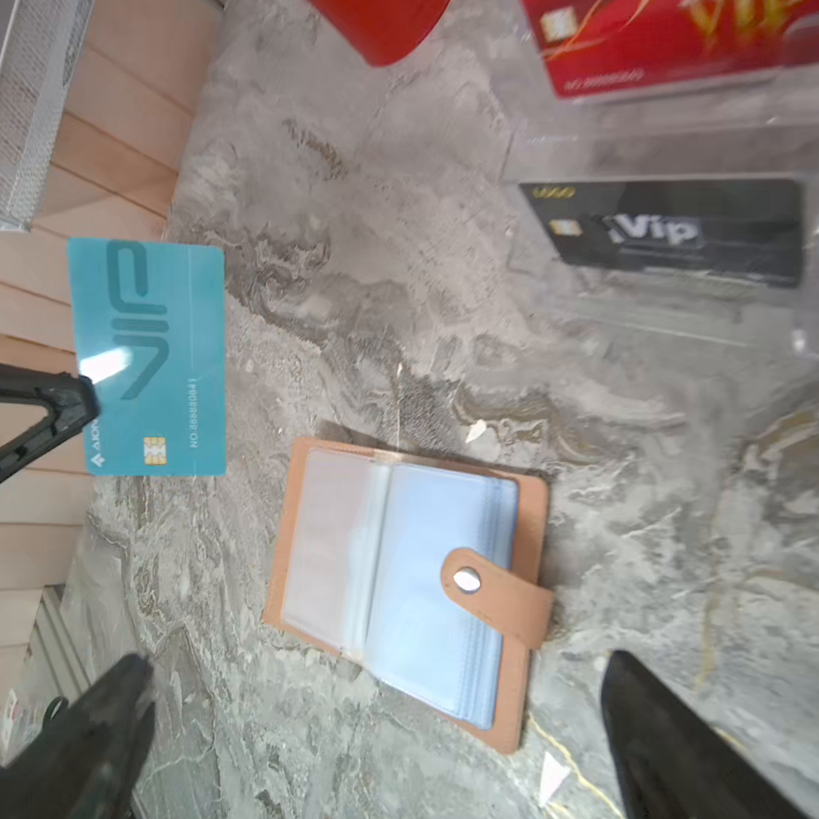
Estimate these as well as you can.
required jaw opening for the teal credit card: 2.1 in
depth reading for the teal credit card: 7.2 in
